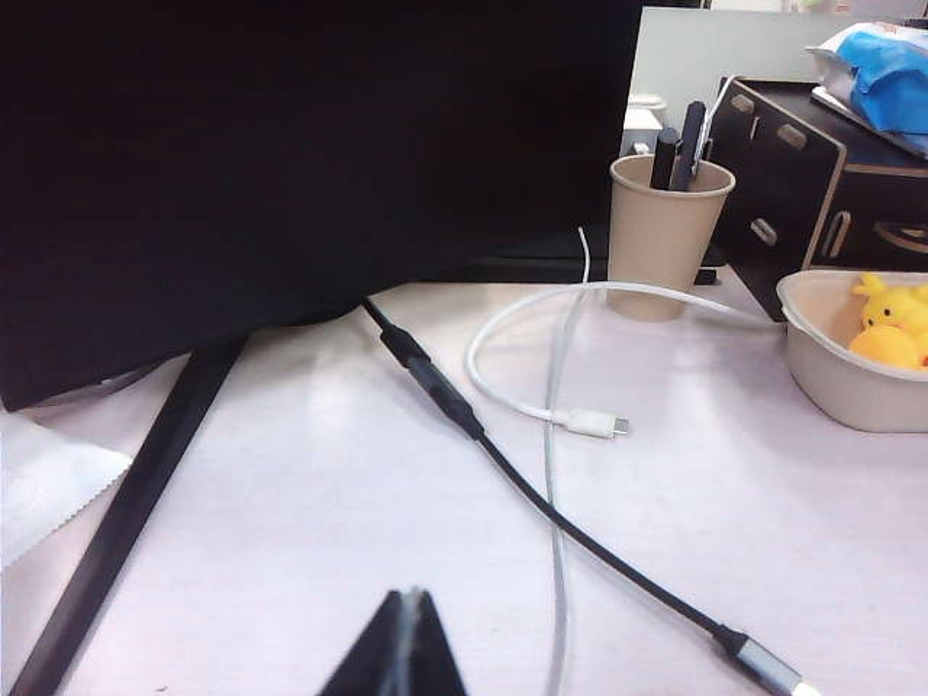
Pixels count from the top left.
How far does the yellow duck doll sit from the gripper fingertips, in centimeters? Approximately 34.3 cm.
